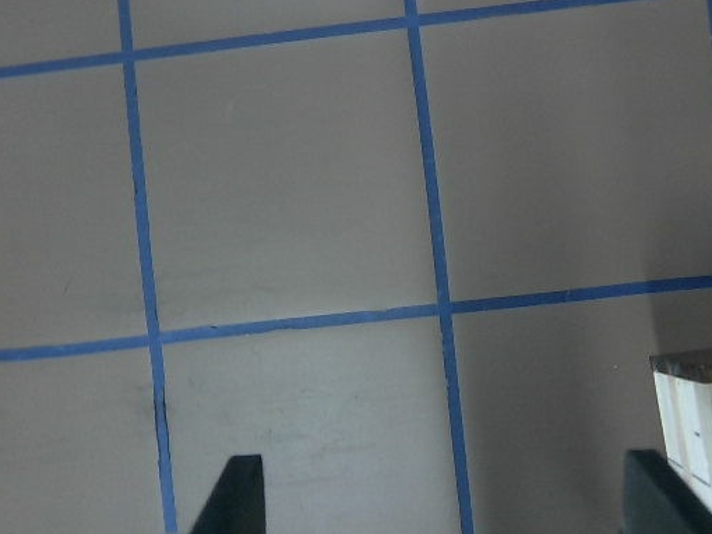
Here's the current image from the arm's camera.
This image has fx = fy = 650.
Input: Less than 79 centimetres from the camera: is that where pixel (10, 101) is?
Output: Yep
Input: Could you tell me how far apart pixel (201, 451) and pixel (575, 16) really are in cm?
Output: ~47.1 centimetres
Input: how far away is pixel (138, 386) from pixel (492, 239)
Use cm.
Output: Looks like 31.6 centimetres.
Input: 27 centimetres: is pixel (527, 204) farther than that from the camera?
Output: Yep
